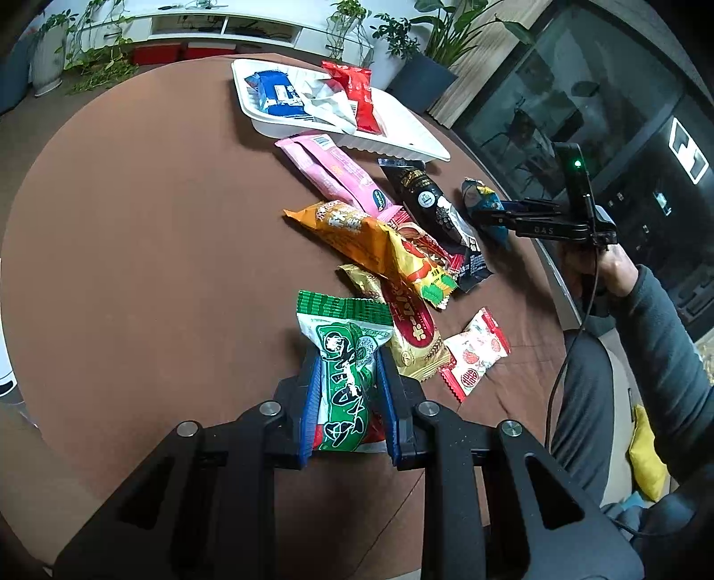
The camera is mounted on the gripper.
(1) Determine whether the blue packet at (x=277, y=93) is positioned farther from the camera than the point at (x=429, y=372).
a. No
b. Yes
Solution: b. Yes
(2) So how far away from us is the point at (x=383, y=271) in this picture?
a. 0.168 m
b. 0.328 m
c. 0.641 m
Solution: a. 0.168 m
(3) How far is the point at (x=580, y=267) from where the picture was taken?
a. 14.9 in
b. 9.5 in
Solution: b. 9.5 in
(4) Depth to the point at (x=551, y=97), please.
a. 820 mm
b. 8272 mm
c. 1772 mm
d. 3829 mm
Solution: c. 1772 mm
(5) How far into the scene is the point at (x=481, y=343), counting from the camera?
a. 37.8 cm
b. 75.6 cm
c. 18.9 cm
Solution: c. 18.9 cm
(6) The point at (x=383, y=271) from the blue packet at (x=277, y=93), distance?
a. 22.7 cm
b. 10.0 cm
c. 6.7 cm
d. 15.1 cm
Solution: a. 22.7 cm
